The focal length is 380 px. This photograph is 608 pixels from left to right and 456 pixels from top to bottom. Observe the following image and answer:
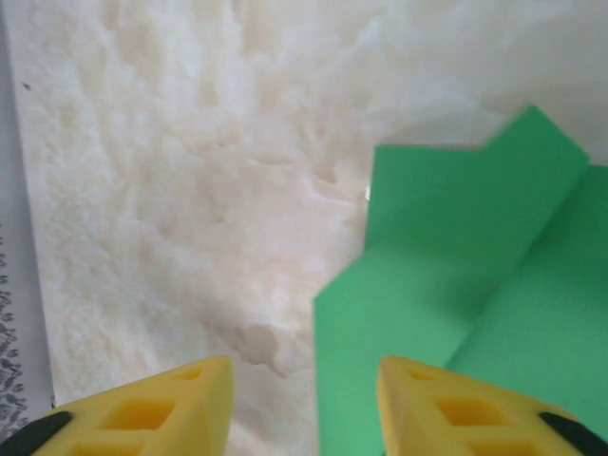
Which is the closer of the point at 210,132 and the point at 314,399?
the point at 314,399

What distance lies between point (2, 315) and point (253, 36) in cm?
60.7

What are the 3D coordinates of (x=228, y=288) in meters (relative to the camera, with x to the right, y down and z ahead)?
(-0.045, 0.034, 0.223)

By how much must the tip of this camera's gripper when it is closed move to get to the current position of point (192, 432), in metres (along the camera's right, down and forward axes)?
(-0.020, -0.001, -0.029)

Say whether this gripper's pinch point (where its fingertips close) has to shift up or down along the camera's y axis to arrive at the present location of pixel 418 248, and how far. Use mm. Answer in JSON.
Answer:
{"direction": "up", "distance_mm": 29}

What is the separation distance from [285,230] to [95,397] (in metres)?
0.123

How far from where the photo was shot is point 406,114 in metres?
0.135

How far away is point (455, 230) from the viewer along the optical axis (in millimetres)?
126

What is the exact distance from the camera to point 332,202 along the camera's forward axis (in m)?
0.163

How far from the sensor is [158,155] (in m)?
0.257

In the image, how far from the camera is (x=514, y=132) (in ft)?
0.366

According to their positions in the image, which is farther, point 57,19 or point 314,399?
point 57,19

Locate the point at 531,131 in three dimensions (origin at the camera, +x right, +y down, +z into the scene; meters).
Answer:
(0.067, -0.029, 0.108)

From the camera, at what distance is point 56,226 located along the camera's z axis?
0.445 m

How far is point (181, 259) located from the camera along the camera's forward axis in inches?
10.03

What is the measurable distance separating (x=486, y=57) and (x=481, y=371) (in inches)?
4.10

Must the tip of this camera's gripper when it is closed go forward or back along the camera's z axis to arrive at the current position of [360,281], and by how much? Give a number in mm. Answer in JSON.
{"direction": "forward", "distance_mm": 60}

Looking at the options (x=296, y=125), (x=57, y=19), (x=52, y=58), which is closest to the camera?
(x=296, y=125)

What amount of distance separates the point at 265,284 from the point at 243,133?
3.17 inches

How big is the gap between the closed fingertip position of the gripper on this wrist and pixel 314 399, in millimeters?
105

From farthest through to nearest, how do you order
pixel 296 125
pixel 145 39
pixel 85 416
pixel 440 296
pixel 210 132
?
pixel 145 39
pixel 210 132
pixel 296 125
pixel 440 296
pixel 85 416

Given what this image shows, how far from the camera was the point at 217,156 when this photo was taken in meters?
0.213

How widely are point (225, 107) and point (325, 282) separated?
109 mm

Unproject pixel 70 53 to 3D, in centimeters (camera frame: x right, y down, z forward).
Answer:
(-21.6, -16.5, 34.1)

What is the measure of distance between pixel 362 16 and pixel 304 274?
0.111m

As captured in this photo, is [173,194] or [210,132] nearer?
[210,132]

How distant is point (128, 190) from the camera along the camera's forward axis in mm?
297
